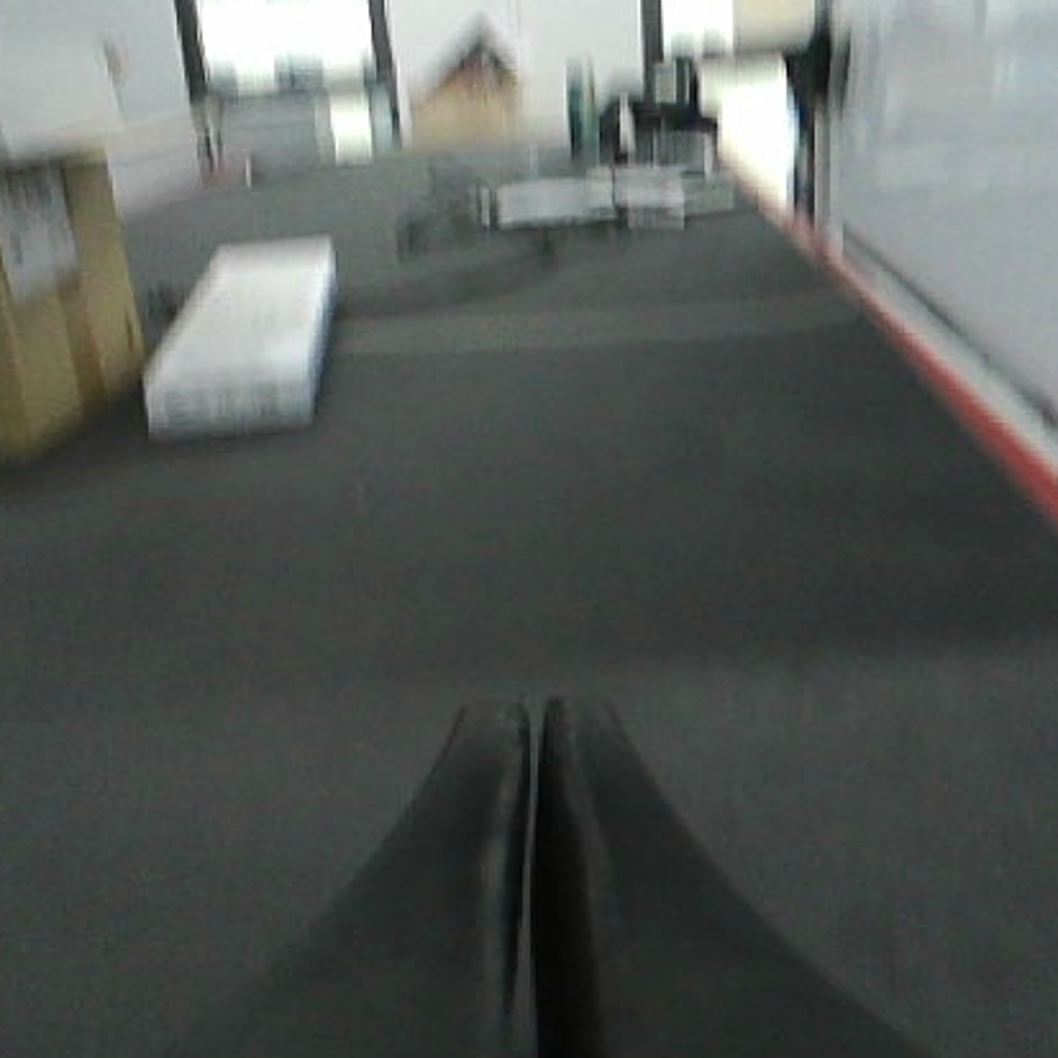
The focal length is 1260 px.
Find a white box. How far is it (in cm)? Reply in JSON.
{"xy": [239, 388], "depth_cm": 109.6}
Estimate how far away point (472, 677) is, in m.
0.659
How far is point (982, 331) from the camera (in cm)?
110.3
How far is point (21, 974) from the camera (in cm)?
47.5
